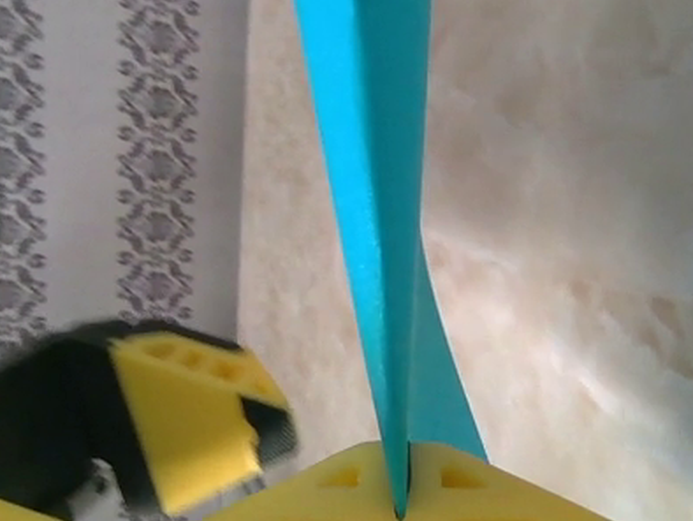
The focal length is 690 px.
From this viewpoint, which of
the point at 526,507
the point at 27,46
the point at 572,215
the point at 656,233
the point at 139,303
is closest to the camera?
the point at 526,507

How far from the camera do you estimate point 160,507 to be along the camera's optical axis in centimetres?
22.8

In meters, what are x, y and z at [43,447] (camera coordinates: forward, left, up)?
(0.216, 0.090, -0.056)

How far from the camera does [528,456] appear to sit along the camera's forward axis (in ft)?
0.855

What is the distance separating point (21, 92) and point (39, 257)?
0.485 feet

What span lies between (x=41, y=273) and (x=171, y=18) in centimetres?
26.2

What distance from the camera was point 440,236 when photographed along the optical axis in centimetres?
31.4

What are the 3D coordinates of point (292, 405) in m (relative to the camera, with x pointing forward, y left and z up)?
(0.531, 0.039, -0.108)

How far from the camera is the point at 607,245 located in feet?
0.707

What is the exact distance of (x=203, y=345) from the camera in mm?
225

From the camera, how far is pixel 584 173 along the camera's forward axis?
0.733 ft

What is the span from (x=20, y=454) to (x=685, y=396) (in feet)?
0.626

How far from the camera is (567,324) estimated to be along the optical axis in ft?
0.774

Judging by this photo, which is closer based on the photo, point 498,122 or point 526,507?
point 526,507

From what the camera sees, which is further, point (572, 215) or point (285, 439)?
point (572, 215)

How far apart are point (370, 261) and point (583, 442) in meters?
0.189

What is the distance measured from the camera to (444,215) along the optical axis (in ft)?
1.021

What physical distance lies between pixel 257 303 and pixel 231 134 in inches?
7.01

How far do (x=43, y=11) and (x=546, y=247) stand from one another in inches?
20.79

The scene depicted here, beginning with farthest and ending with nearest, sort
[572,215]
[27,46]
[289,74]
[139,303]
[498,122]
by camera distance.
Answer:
[139,303]
[27,46]
[289,74]
[498,122]
[572,215]

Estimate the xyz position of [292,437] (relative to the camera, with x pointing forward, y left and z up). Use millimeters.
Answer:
(202, 15, -50)

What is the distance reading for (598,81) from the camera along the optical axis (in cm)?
21.5

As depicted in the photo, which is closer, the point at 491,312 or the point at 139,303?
the point at 491,312
